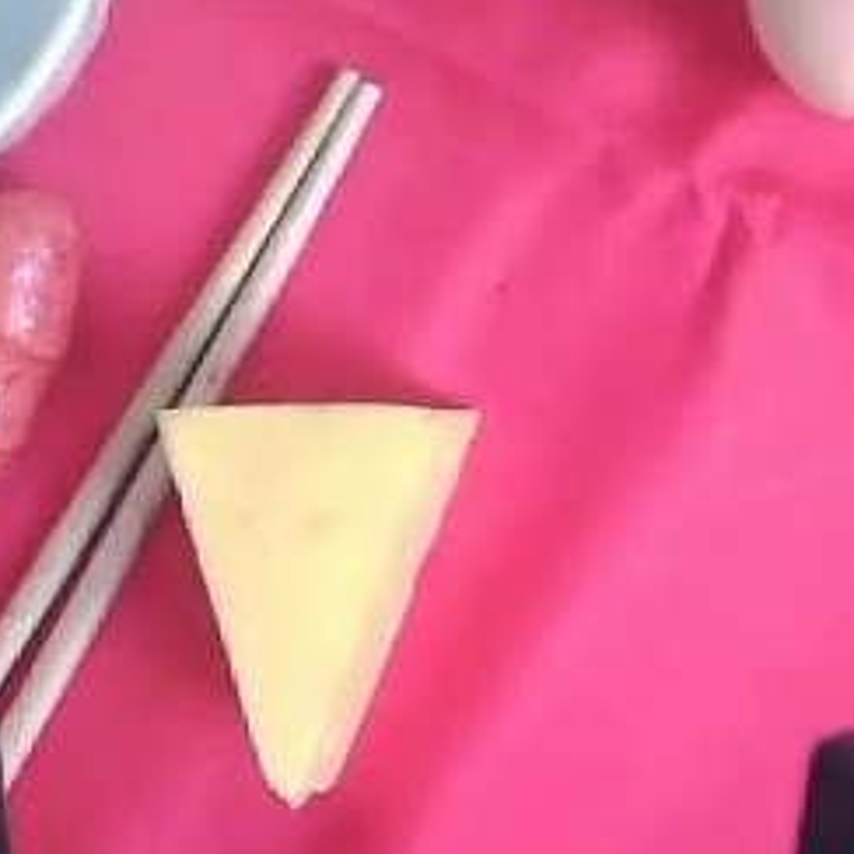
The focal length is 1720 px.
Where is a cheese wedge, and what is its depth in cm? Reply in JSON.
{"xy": [313, 498], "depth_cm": 28.7}
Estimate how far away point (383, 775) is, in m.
0.31
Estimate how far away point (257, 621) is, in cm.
28.5
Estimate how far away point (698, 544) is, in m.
0.30
